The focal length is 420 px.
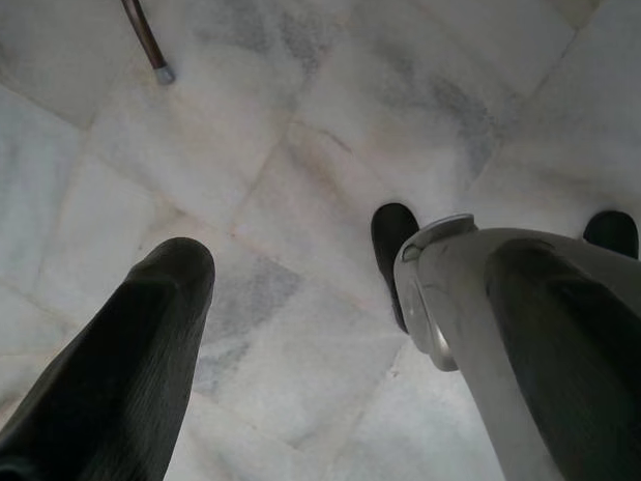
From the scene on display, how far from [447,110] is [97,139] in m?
0.516

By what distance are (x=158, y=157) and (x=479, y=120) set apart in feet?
1.529

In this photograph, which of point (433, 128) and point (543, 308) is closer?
point (543, 308)

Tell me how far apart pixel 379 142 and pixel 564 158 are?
0.840 ft

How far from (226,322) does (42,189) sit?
353mm

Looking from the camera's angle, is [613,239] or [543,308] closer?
[543,308]

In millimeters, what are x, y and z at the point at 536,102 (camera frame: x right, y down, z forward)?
(298, -190, 566)

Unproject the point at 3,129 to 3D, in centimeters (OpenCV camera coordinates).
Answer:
(-48.9, -17.2, 63.6)

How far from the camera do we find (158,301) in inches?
2.80

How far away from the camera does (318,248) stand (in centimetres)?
60.7

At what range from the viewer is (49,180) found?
636mm

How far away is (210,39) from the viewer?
0.597 meters

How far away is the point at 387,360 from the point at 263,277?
0.219m

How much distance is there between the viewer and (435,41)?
1.875ft

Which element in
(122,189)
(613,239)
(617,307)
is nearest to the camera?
(617,307)

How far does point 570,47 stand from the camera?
0.557 meters

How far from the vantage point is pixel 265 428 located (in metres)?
0.636

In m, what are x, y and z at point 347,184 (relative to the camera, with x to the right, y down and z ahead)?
(0.039, -0.081, 0.596)

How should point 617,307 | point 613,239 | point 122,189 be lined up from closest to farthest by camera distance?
point 617,307, point 613,239, point 122,189

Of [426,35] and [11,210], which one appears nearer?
[426,35]

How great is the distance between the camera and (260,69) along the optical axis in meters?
0.594

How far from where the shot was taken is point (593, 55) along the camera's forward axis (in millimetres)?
555

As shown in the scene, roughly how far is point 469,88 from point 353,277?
0.310 metres
